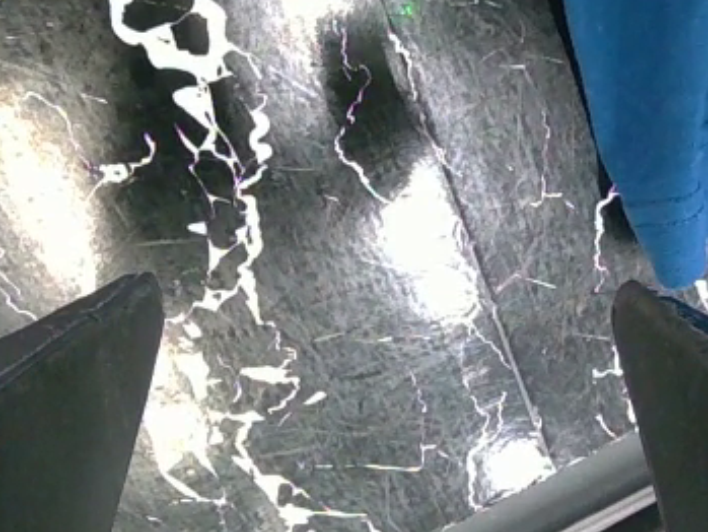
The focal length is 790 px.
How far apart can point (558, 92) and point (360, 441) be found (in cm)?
11.9

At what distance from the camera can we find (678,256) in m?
0.21

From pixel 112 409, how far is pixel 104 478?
1.1 cm

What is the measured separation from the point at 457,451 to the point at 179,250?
0.353ft

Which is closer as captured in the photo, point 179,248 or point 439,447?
point 179,248

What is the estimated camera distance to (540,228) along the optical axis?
9.08 inches

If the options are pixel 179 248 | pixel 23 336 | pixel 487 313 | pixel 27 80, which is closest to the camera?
pixel 23 336

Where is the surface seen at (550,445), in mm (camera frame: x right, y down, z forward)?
(64, 58, 258)

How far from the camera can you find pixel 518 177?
224mm

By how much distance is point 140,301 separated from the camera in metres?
0.14

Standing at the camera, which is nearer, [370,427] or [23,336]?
[23,336]

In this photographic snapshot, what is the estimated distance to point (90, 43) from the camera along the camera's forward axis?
0.631ft

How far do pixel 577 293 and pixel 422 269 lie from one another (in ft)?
0.17

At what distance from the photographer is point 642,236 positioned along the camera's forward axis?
0.21 metres

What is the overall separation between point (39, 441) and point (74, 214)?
0.11m

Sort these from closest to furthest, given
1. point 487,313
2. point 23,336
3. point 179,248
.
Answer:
1. point 23,336
2. point 179,248
3. point 487,313

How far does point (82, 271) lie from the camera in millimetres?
212

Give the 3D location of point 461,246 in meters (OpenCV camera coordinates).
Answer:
(0.031, -0.006, 0.228)

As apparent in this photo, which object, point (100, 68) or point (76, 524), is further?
point (100, 68)

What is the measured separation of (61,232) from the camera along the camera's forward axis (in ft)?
0.68

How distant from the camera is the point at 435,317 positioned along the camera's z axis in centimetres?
23.5

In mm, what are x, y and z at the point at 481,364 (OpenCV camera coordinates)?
(39, 30, 243)

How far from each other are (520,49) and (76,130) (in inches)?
4.65
